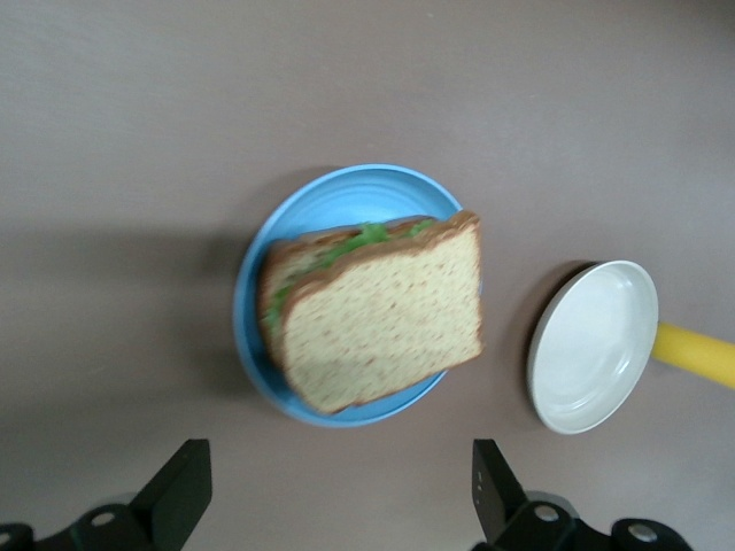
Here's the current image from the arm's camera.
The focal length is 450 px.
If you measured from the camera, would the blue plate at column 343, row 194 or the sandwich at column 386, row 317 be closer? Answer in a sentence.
That's the sandwich.

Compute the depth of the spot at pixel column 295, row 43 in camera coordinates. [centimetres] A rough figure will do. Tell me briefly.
Roughly 28cm from the viewpoint.

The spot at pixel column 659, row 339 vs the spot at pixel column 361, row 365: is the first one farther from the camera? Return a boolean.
true

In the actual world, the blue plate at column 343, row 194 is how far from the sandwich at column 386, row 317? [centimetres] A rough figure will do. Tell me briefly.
Best guess: 10cm.

